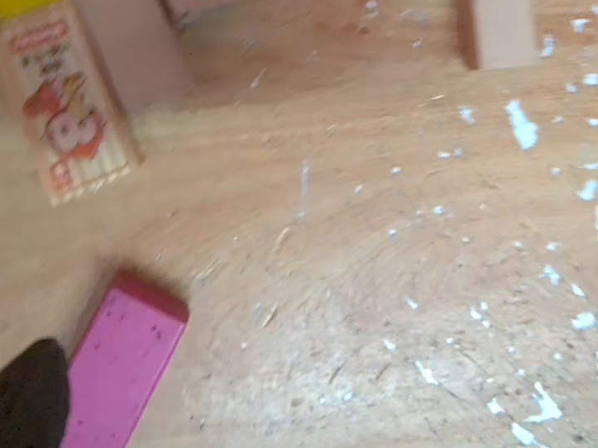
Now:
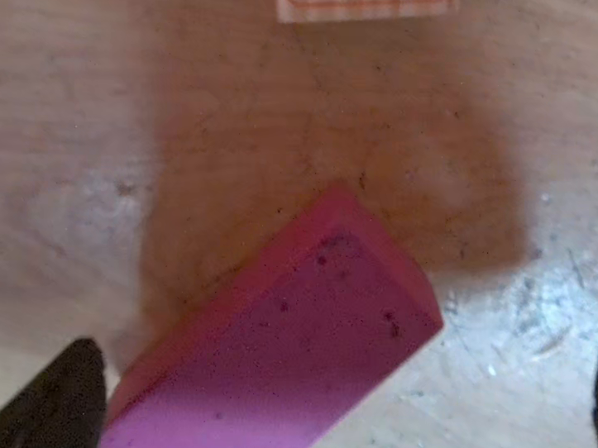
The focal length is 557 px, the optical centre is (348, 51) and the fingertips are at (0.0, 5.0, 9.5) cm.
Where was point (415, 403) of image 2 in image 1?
[208, 383]
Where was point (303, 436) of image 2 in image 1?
[131, 416]
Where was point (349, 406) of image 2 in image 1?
[152, 389]
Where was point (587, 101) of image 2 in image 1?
[237, 180]
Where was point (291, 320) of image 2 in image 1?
[103, 352]
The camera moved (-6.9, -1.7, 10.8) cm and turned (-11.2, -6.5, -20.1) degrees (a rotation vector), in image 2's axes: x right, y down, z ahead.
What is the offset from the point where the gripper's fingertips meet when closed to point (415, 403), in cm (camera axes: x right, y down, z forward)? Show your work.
Same point in image 1: (208, 383)
Lens distortion: small
With the camera's turn undone = (208, 383) rotated by (11.2, 6.5, 20.1) degrees = (205, 195)
Disparity in x = 205 - 415 = -210 px
Pixels from centre = 205 - 348 = -143 px
Depth = (focal length × move right - pixels from centre × move ahead) / disparity = (557 × (-6.9) - (-143) × 10.8) / (-210) = (-3843.3 - (-1544.4)) / (-210) = -2298.9 / (-210) = 10.9 cm
Right of the camera ≈ 1.3 cm
Down from the camera ≈ 6.4 cm
From the fingertips = (right, down, depth) - fingertips = (1.3, 6.4, 10.9) - (0.0, 5.0, 9.5) = (1.3, 1.4, 1.4) cm
Would the fingertips close on that exact spot? no
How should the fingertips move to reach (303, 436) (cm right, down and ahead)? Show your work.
Same point in image 1: (131, 416)
Lens distortion: small
With the camera's turn undone = (131, 416) rotated by (11.2, 6.5, 20.1) degrees = (136, 195)
Disparity in y = 195 - 436 = -241 px
Pixels from centre = 195 - 51 = 144 px
Depth = (focal length × move down - pixels from centre × move ahead) / disparity = (557 × (-1.7) - 144 × 10.8) / (-241) = (-946.9 - 1555.2) / (-241) = -2502.1 / (-241) = 10.4 cm
Right of the camera ≈ -0.9 cm
Down from the camera ≈ 6.7 cm
From the fingertips = (right, down, depth) - fingertips = (-0.9, 6.7, 10.4) - (0.0, 5.0, 9.5) = (-0.9, 1.7, 0.9) cm
Would the fingertips close on that exact spot? no
